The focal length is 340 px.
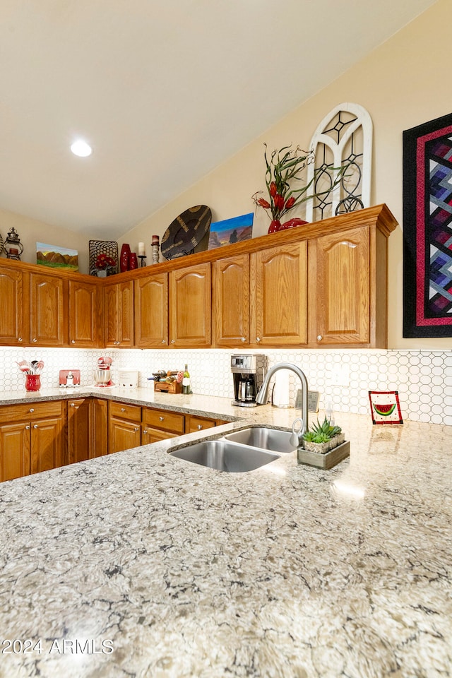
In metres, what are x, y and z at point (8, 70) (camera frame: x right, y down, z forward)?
(-1.36, -1.68, 2.15)

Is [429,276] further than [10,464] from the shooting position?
No

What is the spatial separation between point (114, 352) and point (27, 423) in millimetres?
1403

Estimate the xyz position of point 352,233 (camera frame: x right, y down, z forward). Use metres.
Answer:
(0.76, -0.64, 2.07)

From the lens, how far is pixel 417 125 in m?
2.15

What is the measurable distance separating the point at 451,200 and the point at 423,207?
0.15 m

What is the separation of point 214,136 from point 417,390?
98.0 inches

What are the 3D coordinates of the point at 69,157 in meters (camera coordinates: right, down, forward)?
(-1.31, -1.52, 2.89)

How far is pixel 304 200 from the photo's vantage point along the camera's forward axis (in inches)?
101

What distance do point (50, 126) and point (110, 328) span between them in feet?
6.45

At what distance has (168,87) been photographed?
238 centimetres

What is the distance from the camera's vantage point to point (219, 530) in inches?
31.5

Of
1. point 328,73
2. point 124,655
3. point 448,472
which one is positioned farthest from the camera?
point 328,73

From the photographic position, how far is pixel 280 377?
2557 millimetres

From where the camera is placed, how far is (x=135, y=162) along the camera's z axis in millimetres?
3037

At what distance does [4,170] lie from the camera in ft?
9.69

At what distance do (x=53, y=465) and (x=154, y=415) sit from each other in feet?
4.08

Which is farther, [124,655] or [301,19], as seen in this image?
[301,19]

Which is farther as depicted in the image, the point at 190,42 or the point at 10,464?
the point at 10,464

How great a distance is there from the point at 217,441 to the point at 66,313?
108 inches

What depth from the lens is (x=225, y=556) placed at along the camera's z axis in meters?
0.70

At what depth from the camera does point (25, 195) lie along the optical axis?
329 centimetres

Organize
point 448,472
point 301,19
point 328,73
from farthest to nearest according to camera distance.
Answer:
point 328,73, point 301,19, point 448,472
